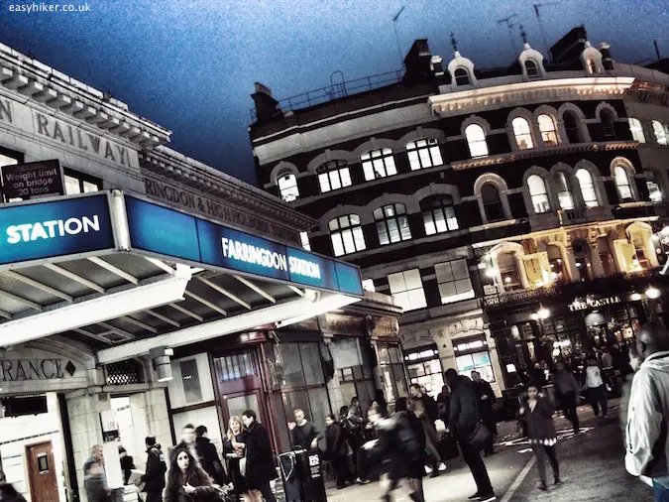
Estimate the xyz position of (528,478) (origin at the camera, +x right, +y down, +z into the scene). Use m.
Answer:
(3.26, 3.82, 12.71)

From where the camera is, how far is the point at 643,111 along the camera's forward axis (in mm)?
46562

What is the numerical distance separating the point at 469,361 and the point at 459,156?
433 inches

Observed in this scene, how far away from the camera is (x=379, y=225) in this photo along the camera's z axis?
40.9 m

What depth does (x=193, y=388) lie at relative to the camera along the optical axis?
65.8 feet

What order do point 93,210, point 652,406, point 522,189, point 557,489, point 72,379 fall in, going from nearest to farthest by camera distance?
point 652,406 → point 93,210 → point 557,489 → point 72,379 → point 522,189

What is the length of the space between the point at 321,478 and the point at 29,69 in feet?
31.8

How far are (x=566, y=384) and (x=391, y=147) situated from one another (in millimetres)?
23673

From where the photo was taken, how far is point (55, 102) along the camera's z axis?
16203 mm

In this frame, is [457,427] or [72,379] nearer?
[457,427]

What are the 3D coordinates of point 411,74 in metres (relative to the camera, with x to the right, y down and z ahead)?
(4.54, -10.34, 44.53)

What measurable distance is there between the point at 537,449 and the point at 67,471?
10.2 metres

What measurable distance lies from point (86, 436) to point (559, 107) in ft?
111

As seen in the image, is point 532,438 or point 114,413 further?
point 114,413

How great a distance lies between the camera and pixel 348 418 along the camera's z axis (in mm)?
20141

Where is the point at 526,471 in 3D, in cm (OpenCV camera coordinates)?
(345, 395, 1359)

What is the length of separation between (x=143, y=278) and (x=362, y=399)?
16663 mm

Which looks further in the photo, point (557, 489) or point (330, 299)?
point (330, 299)

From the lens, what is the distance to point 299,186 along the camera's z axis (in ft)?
136

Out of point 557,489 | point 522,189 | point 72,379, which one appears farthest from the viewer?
point 522,189

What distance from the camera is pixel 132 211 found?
9.63 meters

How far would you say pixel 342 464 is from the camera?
18062 millimetres

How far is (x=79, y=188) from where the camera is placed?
16.8 metres
